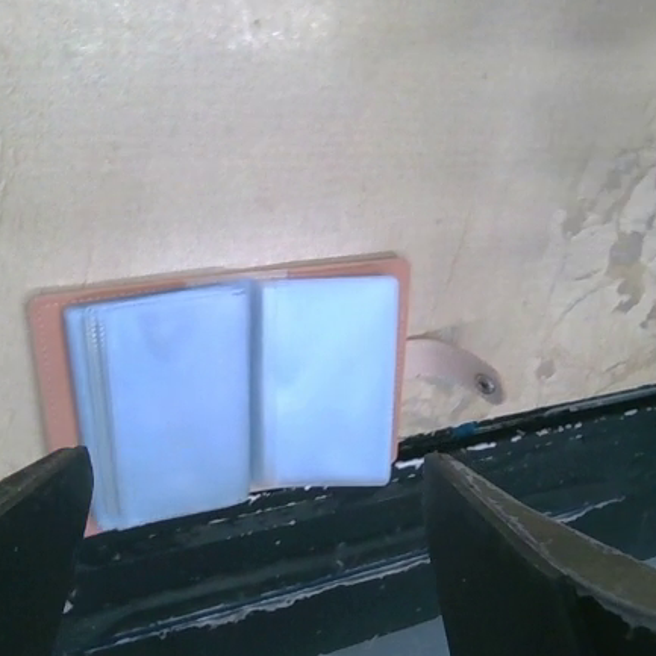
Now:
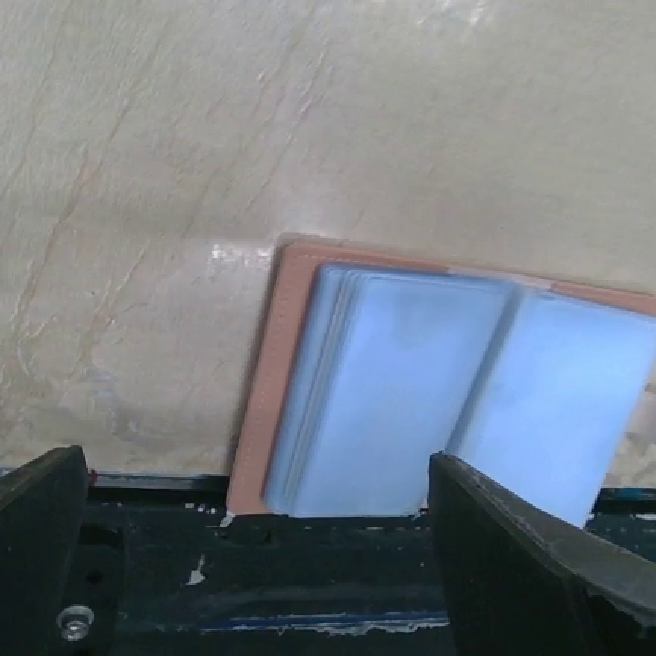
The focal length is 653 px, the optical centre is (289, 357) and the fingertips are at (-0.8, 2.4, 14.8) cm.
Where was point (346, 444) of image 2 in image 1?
[148, 457]
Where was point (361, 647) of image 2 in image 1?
[246, 631]
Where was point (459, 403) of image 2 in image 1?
[244, 395]
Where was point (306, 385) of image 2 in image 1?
[90, 415]
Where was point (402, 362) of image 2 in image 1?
[170, 374]
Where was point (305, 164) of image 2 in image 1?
[21, 231]
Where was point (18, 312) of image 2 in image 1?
out of view
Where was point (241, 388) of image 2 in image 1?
[38, 430]
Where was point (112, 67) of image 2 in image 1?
out of view
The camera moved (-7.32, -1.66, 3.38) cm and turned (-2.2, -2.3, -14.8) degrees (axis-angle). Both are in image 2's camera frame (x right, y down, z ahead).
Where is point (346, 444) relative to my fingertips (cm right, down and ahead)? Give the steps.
In image 1: (148, 457)
Lens distortion: small
Corrected for the turn = (148, 457) rotated by (2.2, 2.3, 14.8) degrees = (158, 396)
Parallax in x = 158 − 346 = -188 px
Pixels from centre = 158 − 289 = -131 px
Depth = (focal length × move right − pixels from centre × move ahead) ÷ parallax = (653 × (-7.32) − (-131) × 3.38) ÷ (-188) = (-4779.96 − (-442.78)) ÷ (-188) = -4337.18 ÷ (-188) = 23.1 cm
Right of the camera = (x − centre x) × depth ÷ focal length = (346 − 289) × 23.1 ÷ 653 = 2.0 cm
Down from the camera = (y − centre y) × depth ÷ focal length = (444 − 357) × 23.1 ÷ 653 = 3.1 cm
Offset = (right, down, depth) − fingertips = (2.0, 3.1, 23.1) − (-0.8, 2.4, 14.8) = (2.8, 0.7, 8.3) cm
Between the fingers? no
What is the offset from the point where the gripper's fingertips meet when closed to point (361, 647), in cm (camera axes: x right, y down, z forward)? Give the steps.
In image 1: (246, 631)
Lens distortion: small
Corrected for the turn = (246, 631) rotated by (2.2, 2.3, 14.8) degrees = (208, 585)
Parallax in x = 208 − 361 = -153 px
Pixels from centre = 208 − 289 = -81 px
Depth = (focal length × move right − pixels from centre × move ahead) ÷ parallax = (653 × (-7.32) − (-81) × 3.38) ÷ (-153) = (-4779.96 − (-273.78)) ÷ (-153) = -4506.18 ÷ (-153) = 29.5 cm
Right of the camera = (x − centre x) × depth ÷ focal length = (361 − 289) × 29.5 ÷ 653 = 3.3 cm
Down from the camera = (y − centre y) × depth ÷ focal length = (647 − 357) × 29.5 ÷ 653 = 13.1 cm
Offset = (right, down, depth) − fingertips = (3.3, 13.1, 29.5) − (-0.8, 2.4, 14.8) = (4.1, 10.7, 14.7) cm
Between the fingers? no
